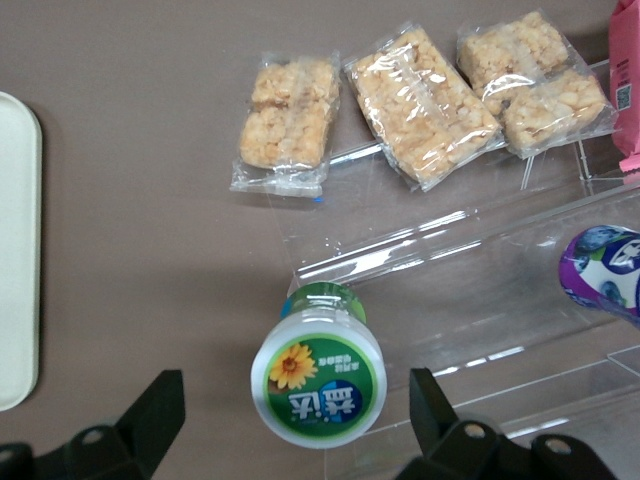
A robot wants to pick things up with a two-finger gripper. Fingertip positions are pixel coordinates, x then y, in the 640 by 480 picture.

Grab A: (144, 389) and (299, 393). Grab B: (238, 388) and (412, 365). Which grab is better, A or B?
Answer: B

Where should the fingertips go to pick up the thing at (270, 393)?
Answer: [[242, 348], [402, 363]]

